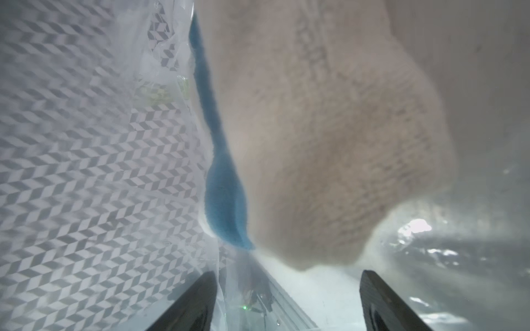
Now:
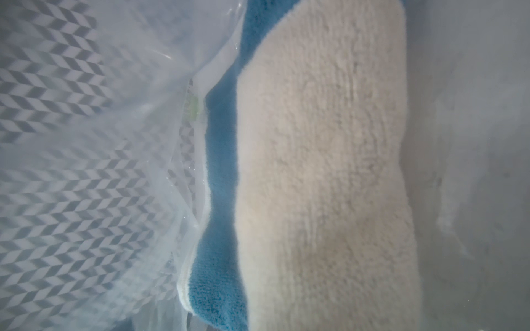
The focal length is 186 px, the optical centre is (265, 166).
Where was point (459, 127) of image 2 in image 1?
out of view
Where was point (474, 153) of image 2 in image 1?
out of view
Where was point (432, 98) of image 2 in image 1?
out of view
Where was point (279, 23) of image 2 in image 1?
out of view
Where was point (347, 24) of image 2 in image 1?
out of view
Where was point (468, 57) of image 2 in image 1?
out of view
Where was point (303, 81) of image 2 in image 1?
out of view
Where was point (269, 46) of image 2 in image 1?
out of view
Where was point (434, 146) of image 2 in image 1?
out of view
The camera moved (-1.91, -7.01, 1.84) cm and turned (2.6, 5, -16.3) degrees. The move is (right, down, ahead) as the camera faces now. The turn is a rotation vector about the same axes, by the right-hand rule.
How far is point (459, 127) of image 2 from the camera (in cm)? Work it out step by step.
In image 1: out of view, so can't triangulate
Depth ≈ 5.8 cm
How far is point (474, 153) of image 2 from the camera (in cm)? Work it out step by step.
In image 1: out of view, so can't triangulate
Depth ≈ 5.5 cm
